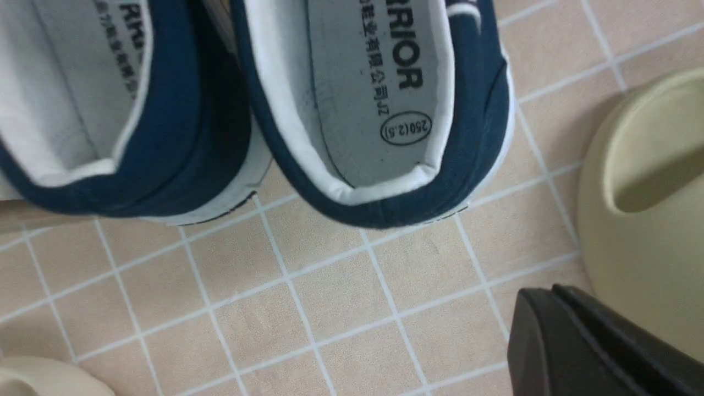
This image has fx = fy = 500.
Compare the depth of point (6, 271) and the cream slipper seen at (643, 181). Which is farther?
Point (6, 271)
Out of point (669, 324) and point (68, 367), which one is the farther away?
Point (68, 367)
Point (116, 124) and point (287, 334): which of them is farther from the lens?
Point (287, 334)
Estimate the camera's range to point (688, 201).
7.5 in
please estimate depth for point (109, 312)
11.4 in
Let me check the distance from the cream slipper seen at (643, 181) to point (6, 271).
13.9 in
